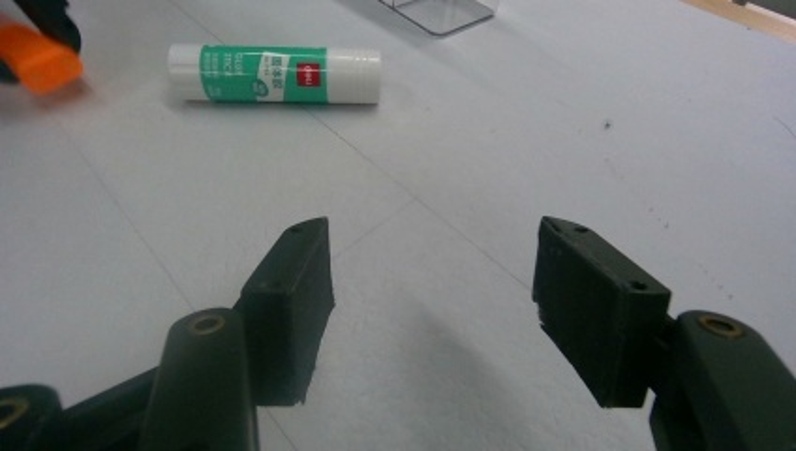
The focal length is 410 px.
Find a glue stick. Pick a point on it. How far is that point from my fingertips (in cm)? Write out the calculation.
Where the fingertips would meet: at (429, 248), depth ~ 11.2 cm
Glue stick: at (216, 72), depth ~ 18.4 cm
Forward = object depth - fingertip depth = 18.4 - 11.2 = 7.2 cm
Right of the fingertips ~ -9.0 cm
Down from the fingertips ~ -7.6 cm
Total distance = sqrt(forward**2 + right**2 + down**2) = sqrt(7.2**2 + (-9.0)**2 + (-7.6)**2) = 13.8 cm
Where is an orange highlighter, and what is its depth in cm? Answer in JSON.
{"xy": [42, 61], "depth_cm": 17.4}
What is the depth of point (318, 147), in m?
0.188
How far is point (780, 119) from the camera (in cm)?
22.9
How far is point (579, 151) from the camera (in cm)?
20.0
